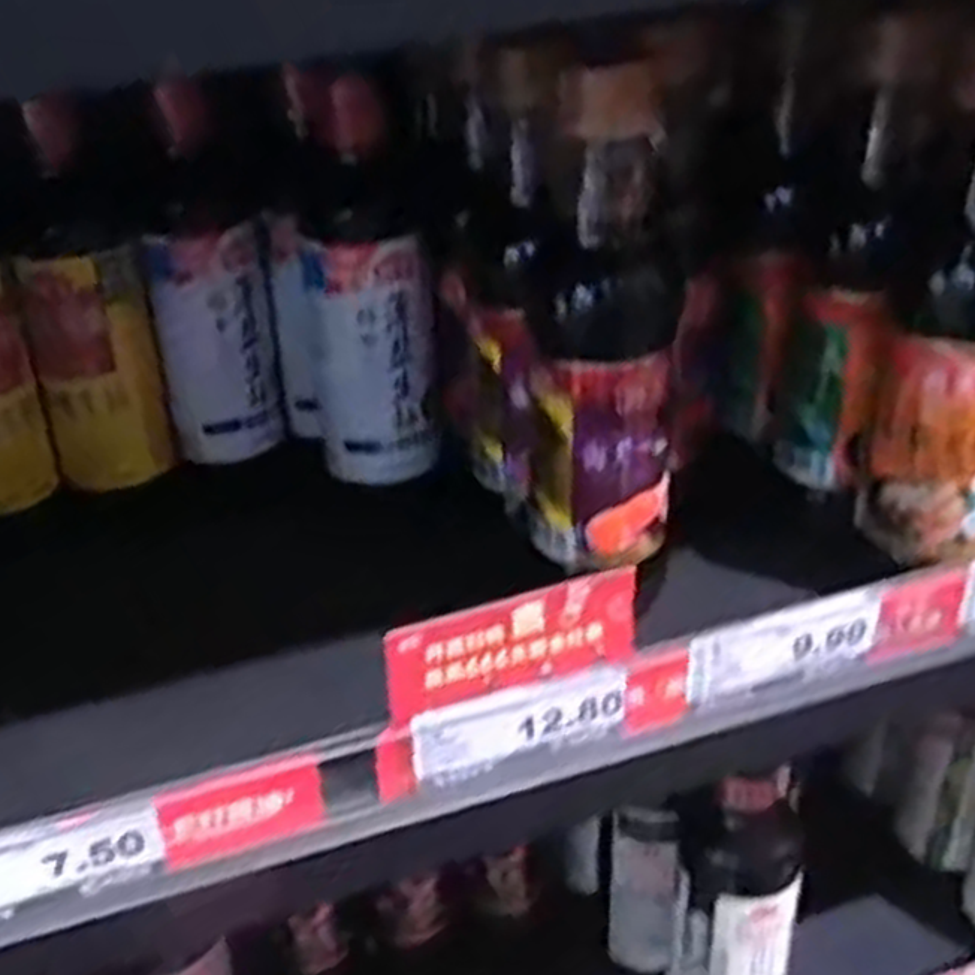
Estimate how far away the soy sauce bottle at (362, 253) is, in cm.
59.8
